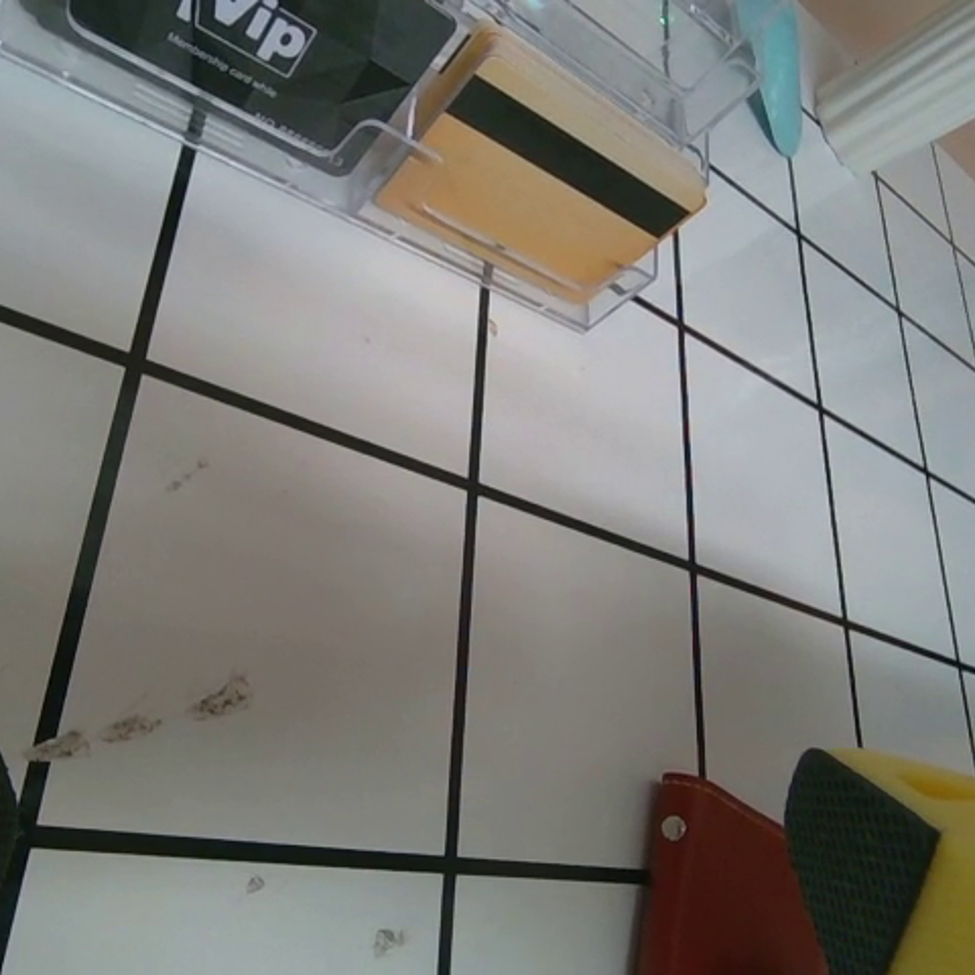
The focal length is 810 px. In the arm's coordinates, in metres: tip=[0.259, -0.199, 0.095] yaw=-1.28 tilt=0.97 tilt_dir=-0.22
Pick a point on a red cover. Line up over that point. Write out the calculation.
Red cover: pixel (728, 915)
Going straight down, the gripper lands at: (144, 781)
Gap right in the image ≈ 0.169 m
Gap up in the image ≈ -0.037 m
Image right, in the arm's axes = (cos(yaw), sin(yaw)) = (cos(-1.28), sin(-1.28)) = (0.287, -0.958)
Image up, in the arm's axes = (-sin(yaw), cos(yaw)) = (0.958, 0.287)
Move = gap right × image right + gap up × image up = 0.169 × (0.287, -0.958) + (-0.037) × (0.958, 0.287) = (0.013, -0.173) m
Goal = tip + move = (0.259, -0.199) + (0.013, -0.173) = (0.272, -0.372) m
Length of the move = √(0.013² + (-0.173)²) = 0.173 m
Lined up to begin with (within 0.02 m)? 0.173 ≥ 0.02, so no
